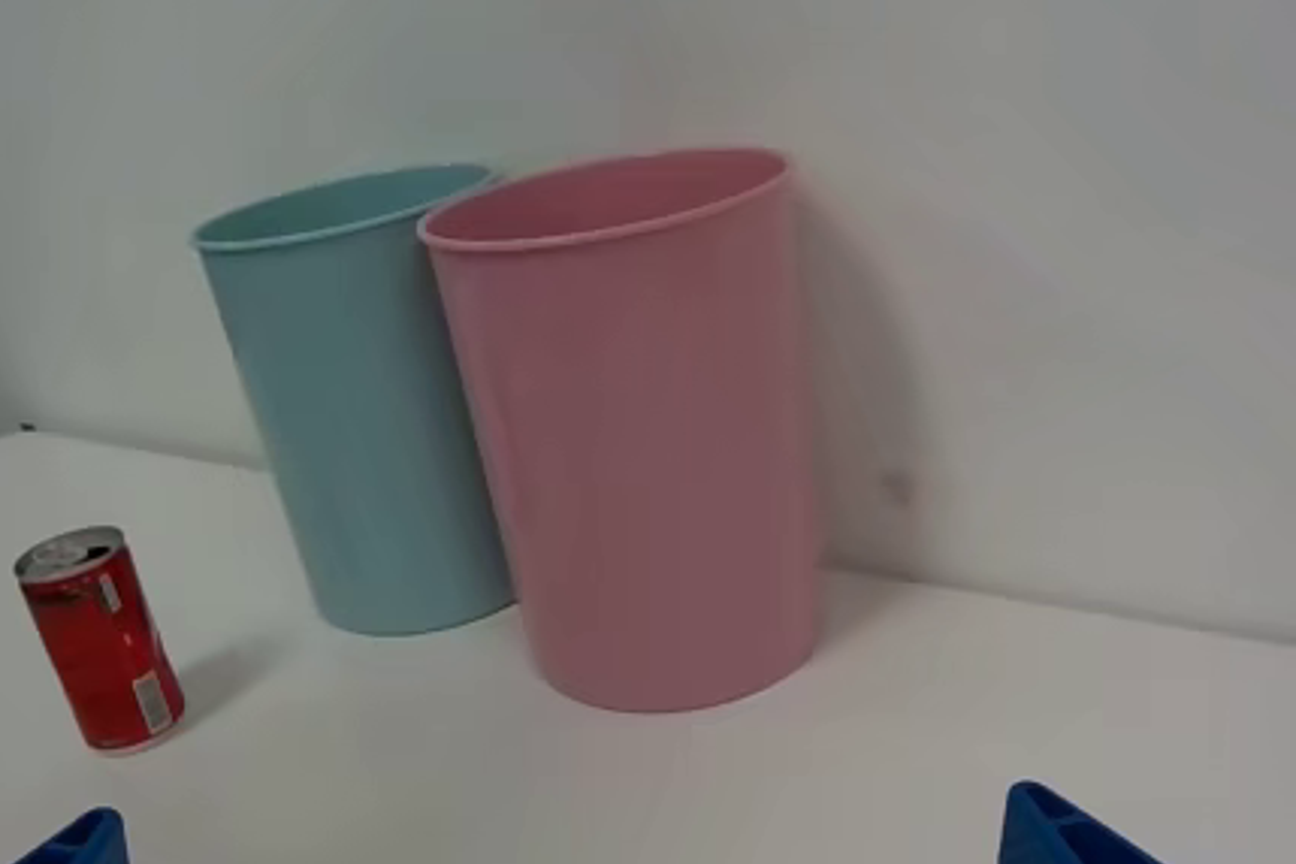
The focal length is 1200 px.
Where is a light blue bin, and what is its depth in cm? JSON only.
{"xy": [336, 327], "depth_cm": 56.0}
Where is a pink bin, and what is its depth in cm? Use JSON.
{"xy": [638, 388], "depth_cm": 46.6}
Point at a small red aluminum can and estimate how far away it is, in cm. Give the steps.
Position in the image: (89, 611)
Edge pixels: (62, 536), (144, 741)
Size in the image = √((144 − 62)² + (741 − 536)²) = 221 px
Actual size ≈ 10.8 cm
Distance from the camera = focal length × actual size ÷ size in the image = 1200 × 10.8 ÷ 221 = 58.6 cm
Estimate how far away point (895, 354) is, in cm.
56.5
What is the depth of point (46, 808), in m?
0.552
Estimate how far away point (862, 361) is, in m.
0.577
